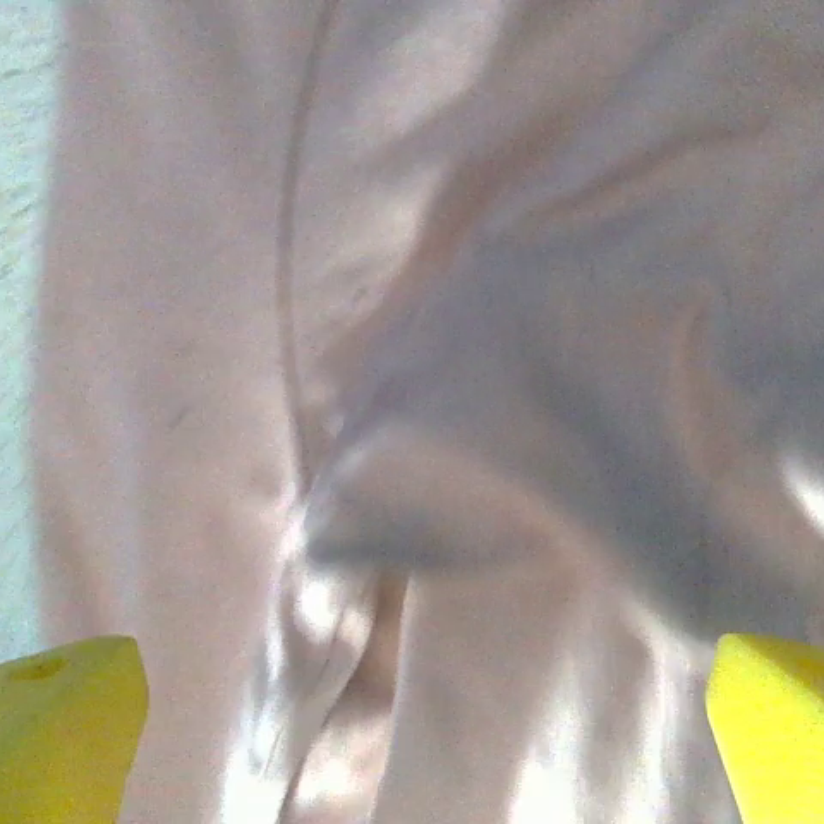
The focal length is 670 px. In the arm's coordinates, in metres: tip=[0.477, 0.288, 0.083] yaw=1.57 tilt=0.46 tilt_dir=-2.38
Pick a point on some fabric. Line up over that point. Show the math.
Fabric: at (502, 344)
Going straight down, the gripper lands at: (519, 526)
Error right in the picture ≈ -0.004 m
Error up in the picture ≈ 0.043 m
Picture right, in the arm's axes = (cos(yaw), sin(yaw)) = (cos(1.57), sin(1.57)) = (0.001, 1.000)
Picture up, in the arm's axes = (-sin(yaw), cos(yaw)) = (-1.000, 0.001)
Move = error right × picture right + error up × picture up = -0.004 × (0.001, 1.000) + 0.043 × (-1.000, 0.001) = (-0.043, -0.004) m
Target = tip + move = (0.477, 0.288) + (-0.043, -0.004) = (0.434, 0.284) m
Length of the move = √((-0.043)² + (-0.004)²) = 0.043 m
Lined up before the move (within 0.02 m)? 0.043 ≥ 0.02, so no
